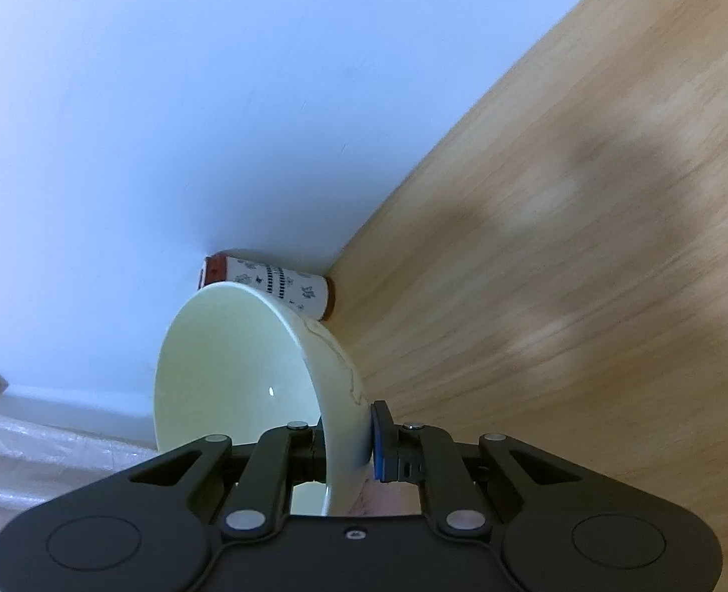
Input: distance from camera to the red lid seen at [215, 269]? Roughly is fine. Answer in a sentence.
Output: I'd estimate 17 in.
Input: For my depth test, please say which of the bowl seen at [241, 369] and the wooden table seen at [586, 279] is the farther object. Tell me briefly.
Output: The wooden table, by depth.
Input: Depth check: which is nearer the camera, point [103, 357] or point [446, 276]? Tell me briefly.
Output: point [446, 276]
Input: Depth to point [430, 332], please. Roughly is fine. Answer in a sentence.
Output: It's 14 in away.
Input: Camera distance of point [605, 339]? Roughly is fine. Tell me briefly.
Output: Maybe 8 in.
